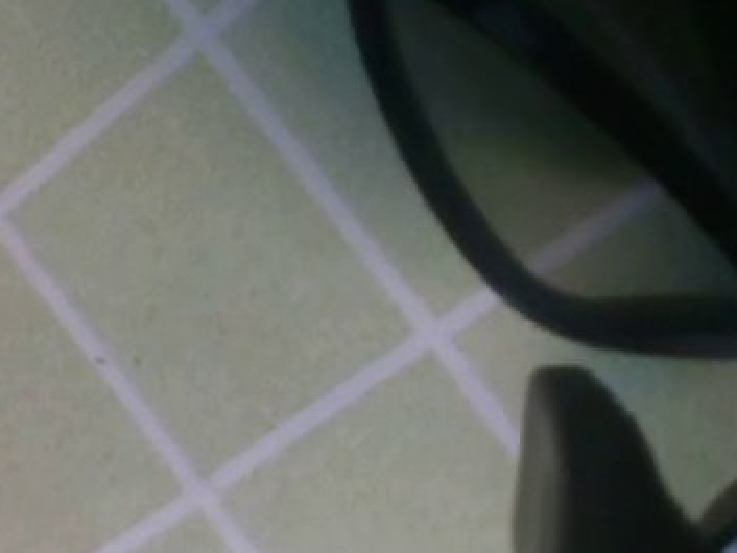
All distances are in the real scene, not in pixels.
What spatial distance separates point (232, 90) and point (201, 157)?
0.01 metres

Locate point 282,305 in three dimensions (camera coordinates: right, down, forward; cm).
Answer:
(-1.2, 0.4, 17.2)

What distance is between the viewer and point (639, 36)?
154mm

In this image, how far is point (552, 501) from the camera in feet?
0.33

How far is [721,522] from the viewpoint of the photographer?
0.17 m

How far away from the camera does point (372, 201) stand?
0.543 feet

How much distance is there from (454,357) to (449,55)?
0.04m

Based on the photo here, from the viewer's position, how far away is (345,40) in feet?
0.53

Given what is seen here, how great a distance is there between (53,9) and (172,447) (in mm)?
64

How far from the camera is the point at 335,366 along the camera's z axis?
172 millimetres

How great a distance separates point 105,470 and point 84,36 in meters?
0.06

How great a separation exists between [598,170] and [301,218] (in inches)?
1.51

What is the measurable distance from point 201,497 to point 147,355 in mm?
22

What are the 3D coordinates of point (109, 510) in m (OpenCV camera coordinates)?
(-0.038, 0.034, 0.184)

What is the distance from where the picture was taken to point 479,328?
167mm

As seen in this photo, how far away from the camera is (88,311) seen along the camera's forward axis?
17.7 cm

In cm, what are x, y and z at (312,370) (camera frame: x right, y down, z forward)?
(-0.8, 1.3, 17.3)

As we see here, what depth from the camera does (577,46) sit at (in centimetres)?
15.5
